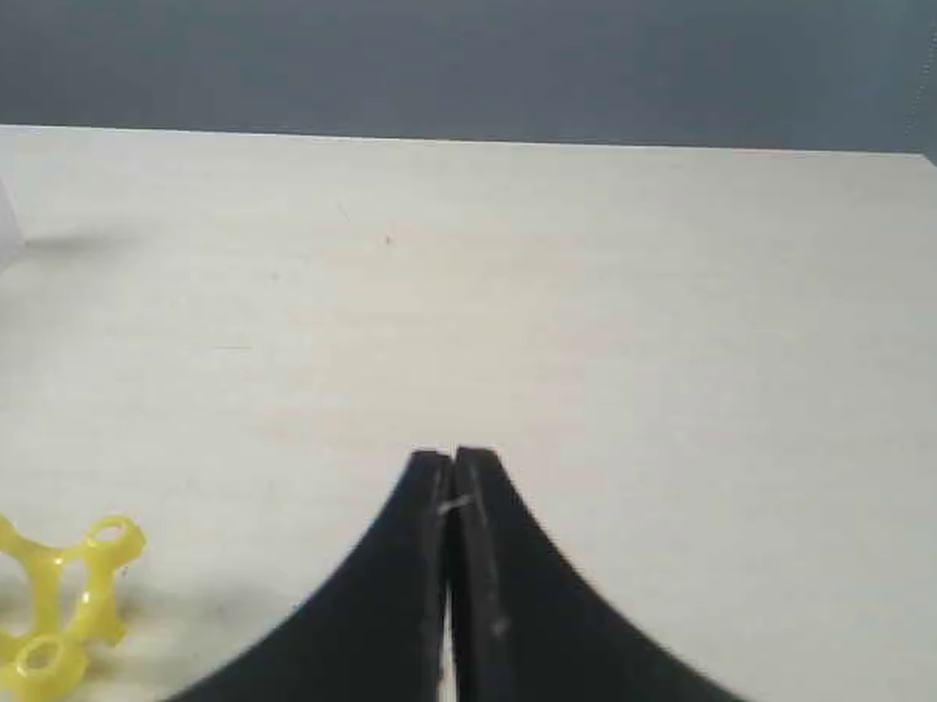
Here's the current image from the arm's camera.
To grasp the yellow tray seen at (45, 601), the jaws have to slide left.
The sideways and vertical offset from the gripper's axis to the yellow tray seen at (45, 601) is 0.152 meters left and 0.133 meters down.
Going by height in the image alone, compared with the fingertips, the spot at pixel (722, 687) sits lower.
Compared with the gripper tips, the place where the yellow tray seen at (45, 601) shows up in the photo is lower.
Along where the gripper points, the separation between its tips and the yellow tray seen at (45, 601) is 0.129 meters.
